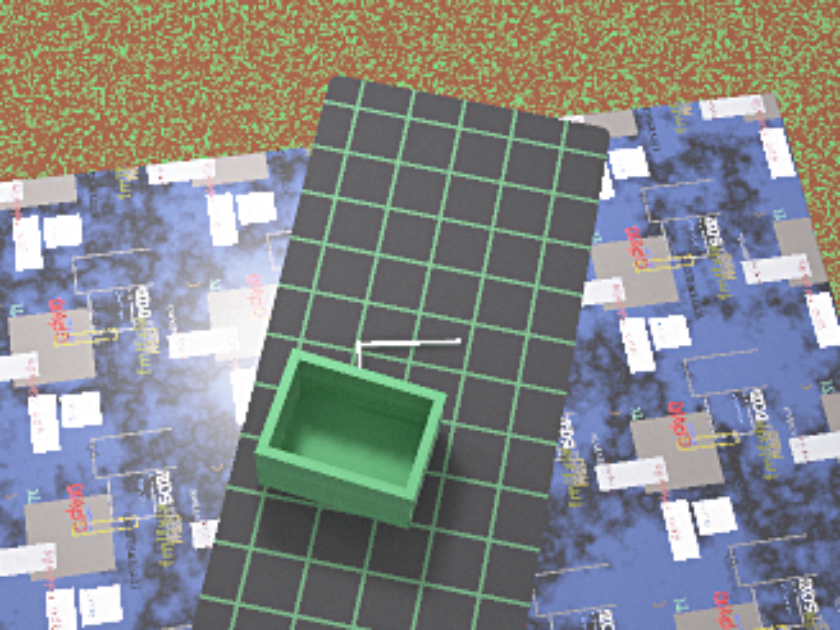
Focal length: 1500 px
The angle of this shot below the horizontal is 65 degrees.
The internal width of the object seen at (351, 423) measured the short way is 71 mm.
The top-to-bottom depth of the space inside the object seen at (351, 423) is 61 mm.
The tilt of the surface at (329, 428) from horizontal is 0 degrees.
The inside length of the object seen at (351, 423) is 103 mm.
